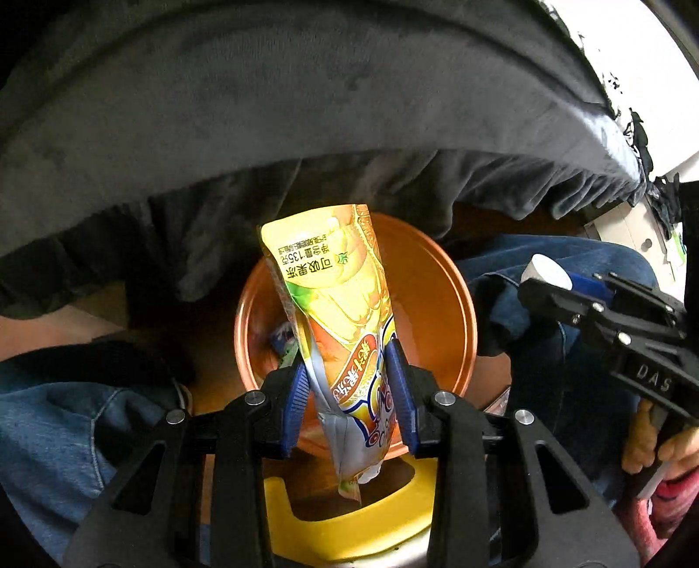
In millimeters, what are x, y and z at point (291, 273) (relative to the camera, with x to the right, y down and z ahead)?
(-19, -3, 86)

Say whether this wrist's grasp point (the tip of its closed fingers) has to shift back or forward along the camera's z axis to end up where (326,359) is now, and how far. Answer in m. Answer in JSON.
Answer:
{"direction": "back", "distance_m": 0.039}

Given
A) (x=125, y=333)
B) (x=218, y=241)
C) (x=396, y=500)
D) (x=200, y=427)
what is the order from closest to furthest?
(x=200, y=427), (x=218, y=241), (x=396, y=500), (x=125, y=333)

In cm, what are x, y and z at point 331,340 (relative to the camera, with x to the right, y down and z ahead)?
(-0.7, 1.9, 9.1)

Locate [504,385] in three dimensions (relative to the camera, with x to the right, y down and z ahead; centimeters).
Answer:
(38.5, 25.5, 56.3)

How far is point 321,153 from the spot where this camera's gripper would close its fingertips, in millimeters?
121

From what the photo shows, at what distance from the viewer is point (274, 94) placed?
99 mm

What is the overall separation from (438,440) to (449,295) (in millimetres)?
245

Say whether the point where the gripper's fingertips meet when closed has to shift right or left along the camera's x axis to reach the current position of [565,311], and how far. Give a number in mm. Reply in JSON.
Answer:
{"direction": "right", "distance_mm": 106}

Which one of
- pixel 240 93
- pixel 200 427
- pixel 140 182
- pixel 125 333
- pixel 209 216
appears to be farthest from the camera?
pixel 125 333

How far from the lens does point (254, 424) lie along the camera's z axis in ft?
0.226

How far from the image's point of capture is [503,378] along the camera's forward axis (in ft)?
1.867

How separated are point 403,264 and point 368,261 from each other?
230 mm

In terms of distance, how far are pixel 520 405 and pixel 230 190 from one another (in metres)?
0.323

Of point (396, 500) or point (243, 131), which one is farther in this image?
point (396, 500)

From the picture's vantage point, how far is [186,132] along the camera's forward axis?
99 millimetres

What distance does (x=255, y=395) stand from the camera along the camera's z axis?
78mm

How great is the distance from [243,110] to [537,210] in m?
0.500

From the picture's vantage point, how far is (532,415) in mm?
62

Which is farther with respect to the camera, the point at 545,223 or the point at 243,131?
the point at 545,223

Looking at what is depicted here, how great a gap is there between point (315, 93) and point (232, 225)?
0.431 feet

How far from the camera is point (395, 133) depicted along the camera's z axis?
0.156 metres

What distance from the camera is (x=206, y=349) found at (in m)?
0.409

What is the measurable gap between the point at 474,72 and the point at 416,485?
0.401m

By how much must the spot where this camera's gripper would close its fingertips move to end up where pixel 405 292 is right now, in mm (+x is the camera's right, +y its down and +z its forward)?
(74, -24, 231)

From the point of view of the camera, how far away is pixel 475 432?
61 mm

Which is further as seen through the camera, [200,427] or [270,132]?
[270,132]
